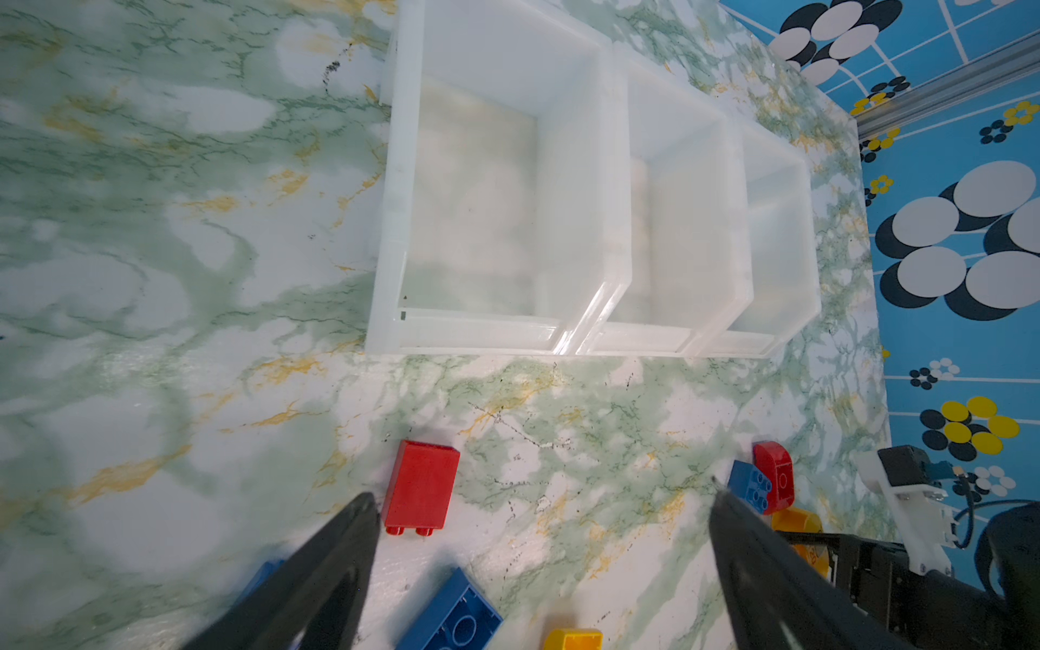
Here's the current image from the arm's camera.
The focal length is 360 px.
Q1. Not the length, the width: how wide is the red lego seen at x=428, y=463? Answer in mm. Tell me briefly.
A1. Around 34 mm across.

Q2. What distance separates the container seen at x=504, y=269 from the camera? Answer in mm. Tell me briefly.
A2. Looks like 252 mm.

